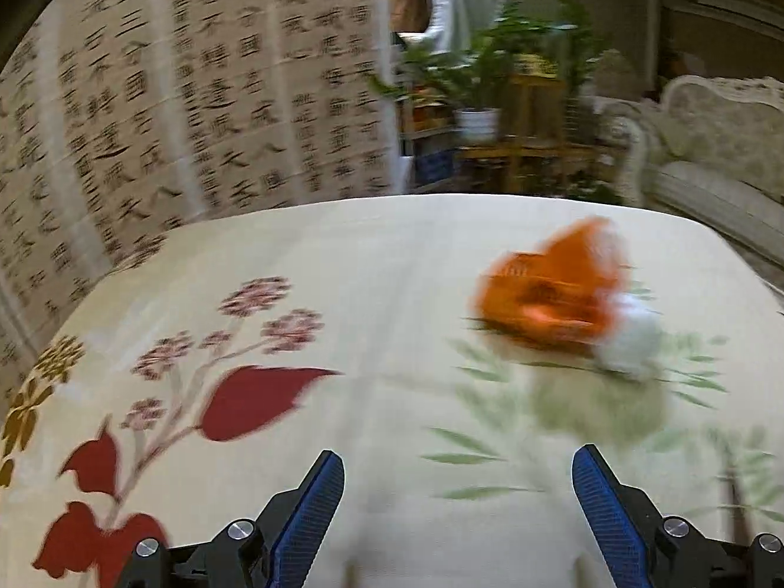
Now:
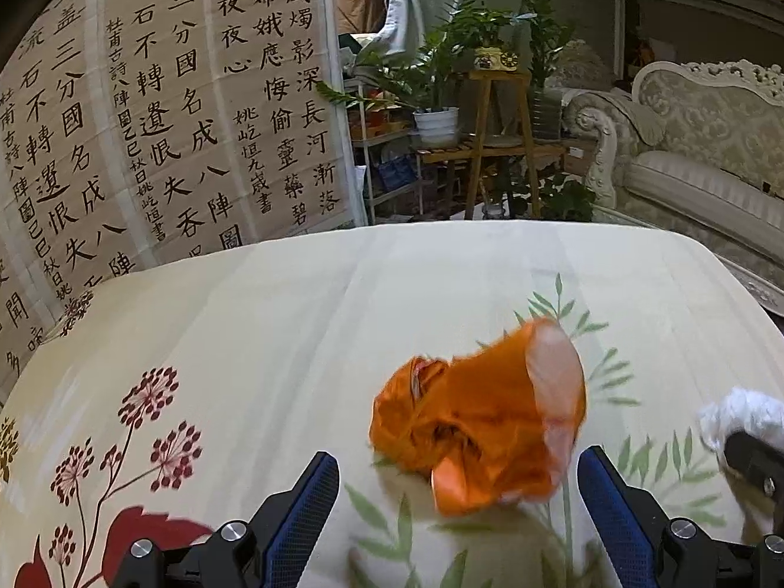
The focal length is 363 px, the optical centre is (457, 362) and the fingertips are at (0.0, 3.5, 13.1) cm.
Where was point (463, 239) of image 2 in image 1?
[518, 209]
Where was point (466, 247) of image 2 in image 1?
[521, 216]
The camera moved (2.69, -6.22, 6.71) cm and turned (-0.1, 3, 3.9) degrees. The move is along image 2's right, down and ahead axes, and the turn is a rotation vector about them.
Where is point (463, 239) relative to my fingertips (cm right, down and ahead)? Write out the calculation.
Match in image 1: (518, 209)
Lens distortion: too large to triangulate
Depth ≈ 28.0 cm
Right of the camera ≈ 0.5 cm
Down from the camera ≈ -9.8 cm
From the fingertips = (right, down, depth) - fingertips = (0.5, -9.8, 28.0) - (0.0, 3.5, 13.1) = (0.5, -13.3, 14.9) cm
Would closing now pinch that exact spot? no
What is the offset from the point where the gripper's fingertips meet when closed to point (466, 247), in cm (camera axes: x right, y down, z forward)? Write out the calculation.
Match in image 1: (521, 216)
Lens distortion: too large to triangulate
Depth ≈ 27.0 cm
Right of the camera ≈ 0.7 cm
Down from the camera ≈ -8.8 cm
From the fingertips = (right, down, depth) - fingertips = (0.7, -8.8, 27.0) - (0.0, 3.5, 13.1) = (0.7, -12.3, 13.9) cm
Would closing now pinch that exact spot? no
